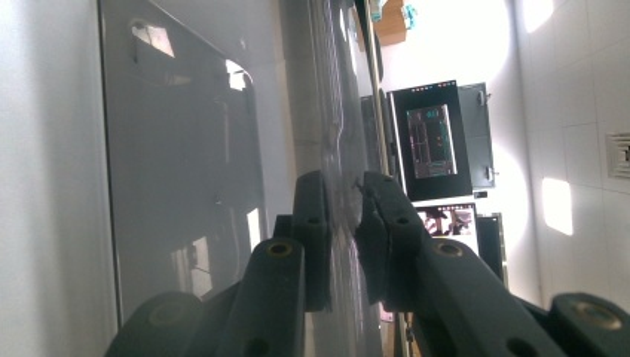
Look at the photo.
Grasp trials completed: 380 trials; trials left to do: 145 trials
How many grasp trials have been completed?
380 trials
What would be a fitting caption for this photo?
A dark gripper closes around a clear edge in a room with monitors, seen sideways.
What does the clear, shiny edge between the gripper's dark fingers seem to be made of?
It seems to be made of transparent plastic.
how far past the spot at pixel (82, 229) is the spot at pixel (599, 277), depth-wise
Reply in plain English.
Looks like 279.7 centimetres.
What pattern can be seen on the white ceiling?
Thin straight lines divide the ceiling into panels.
